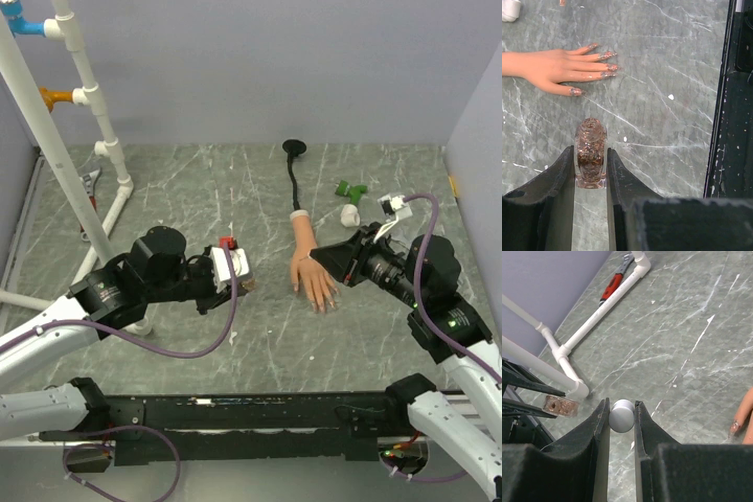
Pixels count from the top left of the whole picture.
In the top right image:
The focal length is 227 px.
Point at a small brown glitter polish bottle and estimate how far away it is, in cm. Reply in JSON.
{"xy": [591, 154], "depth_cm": 13.1}
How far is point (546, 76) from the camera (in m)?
0.399
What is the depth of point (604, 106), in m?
0.400
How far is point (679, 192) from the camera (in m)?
0.345
